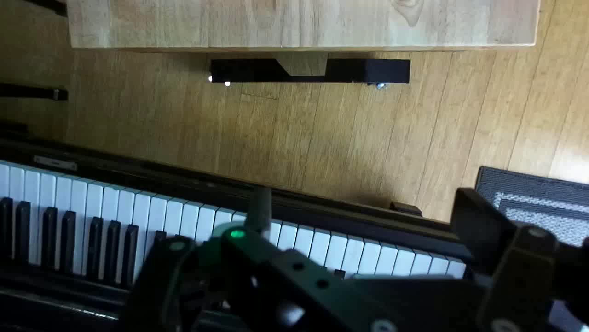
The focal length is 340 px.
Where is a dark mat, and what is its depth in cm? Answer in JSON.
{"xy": [543, 202], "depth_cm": 117.9}
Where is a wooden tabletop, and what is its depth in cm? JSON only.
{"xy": [298, 25], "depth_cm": 43.9}
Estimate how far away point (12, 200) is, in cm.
50.4
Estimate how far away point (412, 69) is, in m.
1.174
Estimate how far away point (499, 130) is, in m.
1.171
